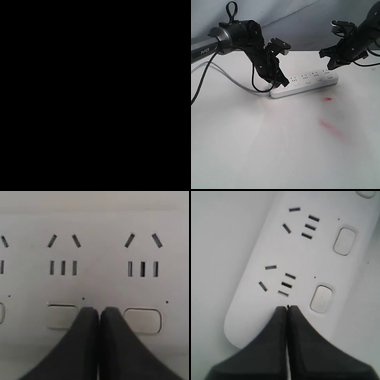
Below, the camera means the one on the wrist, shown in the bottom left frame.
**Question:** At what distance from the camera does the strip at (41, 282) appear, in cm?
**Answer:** About 17.5 centimetres

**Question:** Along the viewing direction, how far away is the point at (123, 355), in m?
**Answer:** About 0.085 metres

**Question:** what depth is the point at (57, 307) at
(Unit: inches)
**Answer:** About 6.8 inches

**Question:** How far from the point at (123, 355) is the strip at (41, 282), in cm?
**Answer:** About 9.8 centimetres

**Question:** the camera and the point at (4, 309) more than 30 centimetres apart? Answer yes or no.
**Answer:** No

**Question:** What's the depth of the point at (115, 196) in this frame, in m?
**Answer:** About 0.191 metres

